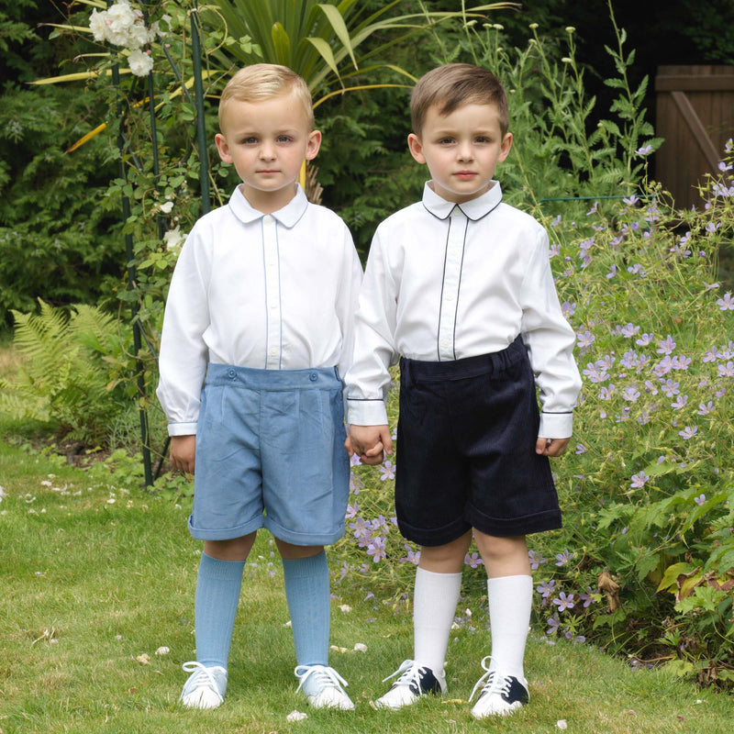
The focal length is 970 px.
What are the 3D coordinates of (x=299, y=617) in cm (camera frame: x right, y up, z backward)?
(-17, -64, -246)

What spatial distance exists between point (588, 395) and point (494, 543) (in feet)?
2.61

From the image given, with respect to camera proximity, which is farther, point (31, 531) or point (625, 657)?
point (31, 531)

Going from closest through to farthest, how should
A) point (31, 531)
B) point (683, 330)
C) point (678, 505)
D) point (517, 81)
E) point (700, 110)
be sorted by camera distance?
point (678, 505) → point (683, 330) → point (31, 531) → point (517, 81) → point (700, 110)

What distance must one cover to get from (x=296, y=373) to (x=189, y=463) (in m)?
0.37

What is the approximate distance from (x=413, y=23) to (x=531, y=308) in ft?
22.0

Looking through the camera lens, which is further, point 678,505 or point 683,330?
point 683,330

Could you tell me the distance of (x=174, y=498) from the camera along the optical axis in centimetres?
436

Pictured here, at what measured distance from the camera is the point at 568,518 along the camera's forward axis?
2.91 meters

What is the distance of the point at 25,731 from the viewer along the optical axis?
2.25 m

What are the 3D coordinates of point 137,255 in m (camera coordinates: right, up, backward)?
(-1.01, 0.49, -4.26)

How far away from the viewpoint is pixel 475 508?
231 centimetres

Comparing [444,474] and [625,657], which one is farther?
[625,657]

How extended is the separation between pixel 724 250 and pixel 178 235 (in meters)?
5.06

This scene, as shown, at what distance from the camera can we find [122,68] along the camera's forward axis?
4.93 meters

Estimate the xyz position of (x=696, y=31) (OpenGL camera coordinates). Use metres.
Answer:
(3.81, 3.87, -11.18)

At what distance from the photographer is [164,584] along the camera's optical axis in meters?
3.39

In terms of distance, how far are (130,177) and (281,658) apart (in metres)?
2.29

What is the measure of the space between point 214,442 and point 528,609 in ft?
2.80

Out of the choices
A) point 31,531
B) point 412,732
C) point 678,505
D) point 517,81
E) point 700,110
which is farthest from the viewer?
point 700,110

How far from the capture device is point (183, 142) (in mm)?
8172

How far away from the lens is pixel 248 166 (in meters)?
2.31

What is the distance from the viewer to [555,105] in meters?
4.69
